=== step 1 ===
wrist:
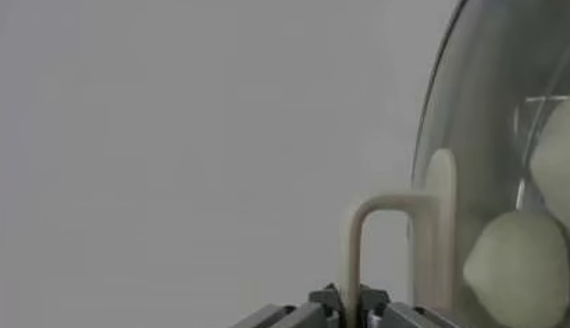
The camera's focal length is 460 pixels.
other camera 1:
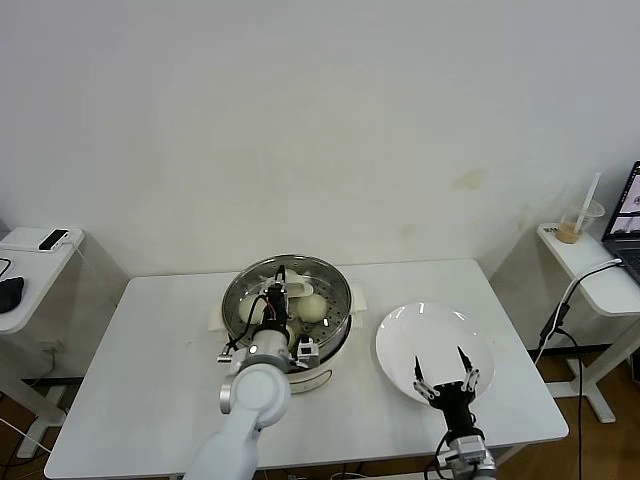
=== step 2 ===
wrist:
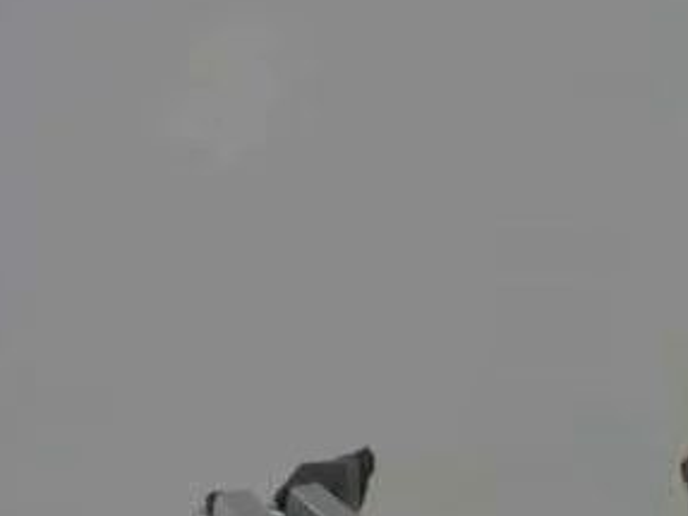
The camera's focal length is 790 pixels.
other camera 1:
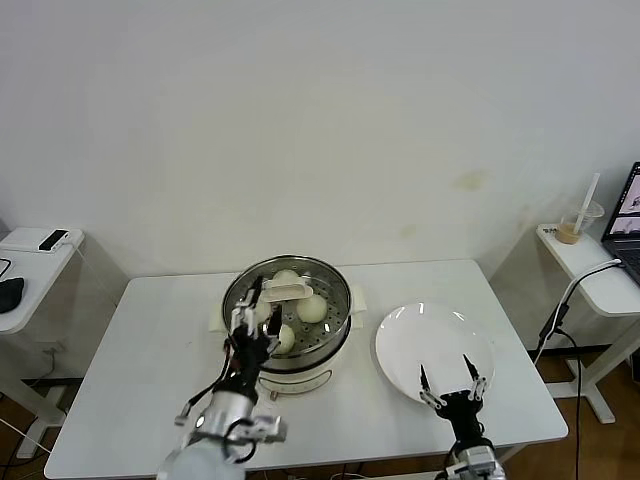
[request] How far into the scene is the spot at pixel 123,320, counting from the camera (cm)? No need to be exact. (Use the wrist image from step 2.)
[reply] Maybe 66 cm.
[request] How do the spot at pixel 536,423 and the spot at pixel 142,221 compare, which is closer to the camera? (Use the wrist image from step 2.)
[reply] The spot at pixel 536,423 is closer.
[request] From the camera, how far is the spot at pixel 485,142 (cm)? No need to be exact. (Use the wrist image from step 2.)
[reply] It's roughly 60 cm from the lens.
